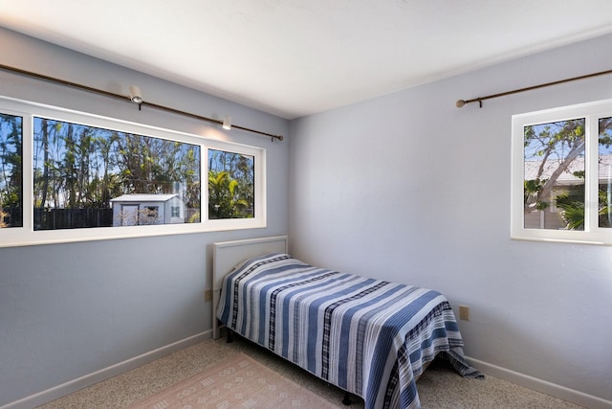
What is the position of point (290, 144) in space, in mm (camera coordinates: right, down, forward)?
(-193, -737, 3391)

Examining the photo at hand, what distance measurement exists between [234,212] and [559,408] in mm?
2868

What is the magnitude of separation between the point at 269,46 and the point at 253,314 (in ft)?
6.58

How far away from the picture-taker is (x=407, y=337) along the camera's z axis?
1.58 metres

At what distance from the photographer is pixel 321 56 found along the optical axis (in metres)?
1.96

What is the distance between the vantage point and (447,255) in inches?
87.5

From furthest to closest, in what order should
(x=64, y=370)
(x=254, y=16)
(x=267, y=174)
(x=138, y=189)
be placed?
(x=267, y=174)
(x=138, y=189)
(x=64, y=370)
(x=254, y=16)

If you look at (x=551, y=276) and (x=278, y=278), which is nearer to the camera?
(x=551, y=276)

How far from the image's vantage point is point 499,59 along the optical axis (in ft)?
6.49

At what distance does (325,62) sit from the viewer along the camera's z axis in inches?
80.0

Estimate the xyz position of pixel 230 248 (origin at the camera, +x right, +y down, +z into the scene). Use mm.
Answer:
(-726, 426, 2680)

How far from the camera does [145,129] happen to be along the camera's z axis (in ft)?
7.46

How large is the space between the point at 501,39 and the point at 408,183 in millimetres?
1143

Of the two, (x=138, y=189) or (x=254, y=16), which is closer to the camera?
(x=254, y=16)

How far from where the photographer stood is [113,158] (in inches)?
84.5

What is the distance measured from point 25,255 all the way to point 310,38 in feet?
7.25

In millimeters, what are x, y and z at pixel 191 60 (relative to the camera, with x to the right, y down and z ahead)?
(-827, -1038, 2004)

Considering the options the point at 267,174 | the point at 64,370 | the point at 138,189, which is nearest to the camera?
the point at 64,370

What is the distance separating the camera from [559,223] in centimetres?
189

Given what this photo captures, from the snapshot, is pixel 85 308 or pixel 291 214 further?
pixel 291 214

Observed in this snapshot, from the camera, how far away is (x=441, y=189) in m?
2.26

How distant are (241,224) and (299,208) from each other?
0.72 m

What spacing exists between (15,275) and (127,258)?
0.59 m
